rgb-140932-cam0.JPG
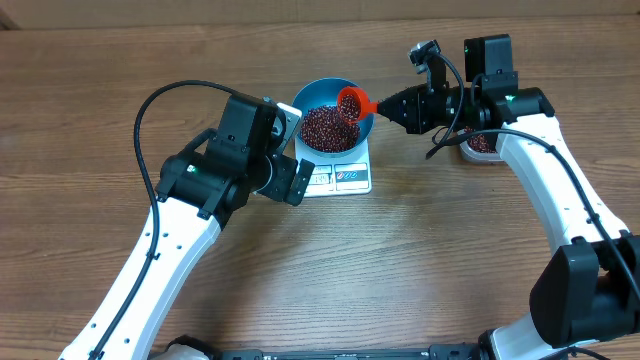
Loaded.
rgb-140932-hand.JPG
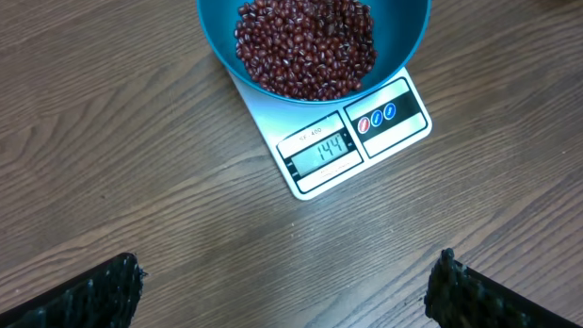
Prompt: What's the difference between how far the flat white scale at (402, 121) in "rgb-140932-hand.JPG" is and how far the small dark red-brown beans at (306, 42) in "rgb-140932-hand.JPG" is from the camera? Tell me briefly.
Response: I'd say 4.0 cm.

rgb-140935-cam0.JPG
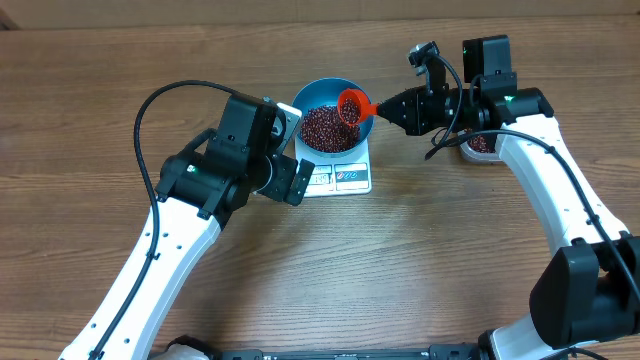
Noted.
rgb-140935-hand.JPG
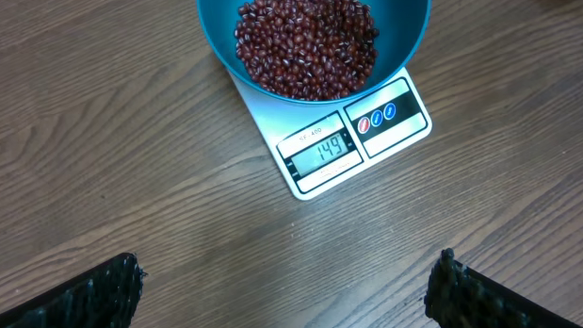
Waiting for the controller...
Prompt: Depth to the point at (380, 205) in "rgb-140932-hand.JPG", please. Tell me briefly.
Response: It's roughly 30.4 cm from the lens.

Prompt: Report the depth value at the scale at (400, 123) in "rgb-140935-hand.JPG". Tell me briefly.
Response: 29.5 cm from the camera.

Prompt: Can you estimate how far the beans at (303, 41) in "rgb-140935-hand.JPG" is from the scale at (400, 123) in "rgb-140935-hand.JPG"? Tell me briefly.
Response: I get 12.1 cm.

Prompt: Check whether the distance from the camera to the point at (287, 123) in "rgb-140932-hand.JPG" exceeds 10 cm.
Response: Yes.

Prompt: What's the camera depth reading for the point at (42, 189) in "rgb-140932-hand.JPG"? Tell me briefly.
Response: Estimated at 30.1 cm.

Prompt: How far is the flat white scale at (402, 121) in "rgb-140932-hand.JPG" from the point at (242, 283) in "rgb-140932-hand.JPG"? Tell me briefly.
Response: My estimate is 22.0 cm.

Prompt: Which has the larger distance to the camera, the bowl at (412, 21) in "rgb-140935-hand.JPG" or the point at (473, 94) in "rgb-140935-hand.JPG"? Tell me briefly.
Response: The point at (473, 94) in "rgb-140935-hand.JPG" is the farther one.

